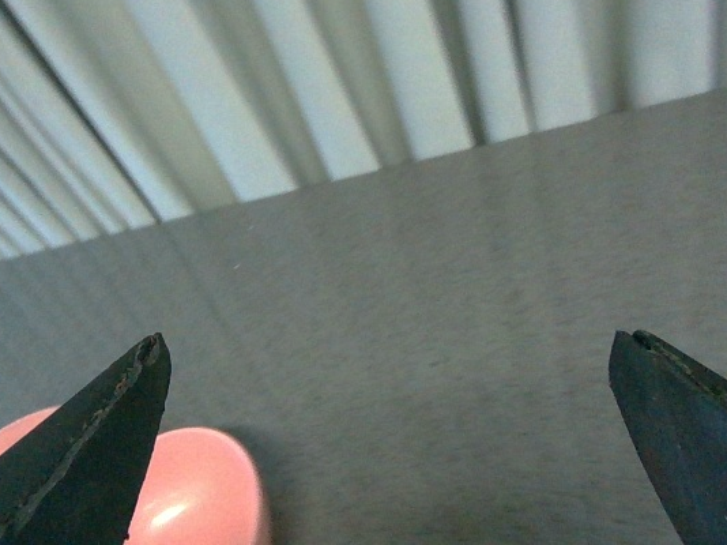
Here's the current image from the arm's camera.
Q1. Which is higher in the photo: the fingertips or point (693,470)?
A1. the fingertips

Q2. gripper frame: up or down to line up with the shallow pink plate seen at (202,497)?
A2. down

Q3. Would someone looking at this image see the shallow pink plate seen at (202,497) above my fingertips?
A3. nope

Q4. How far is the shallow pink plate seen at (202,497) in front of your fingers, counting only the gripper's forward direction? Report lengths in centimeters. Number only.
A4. 13.7

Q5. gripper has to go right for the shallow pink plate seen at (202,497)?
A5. nope

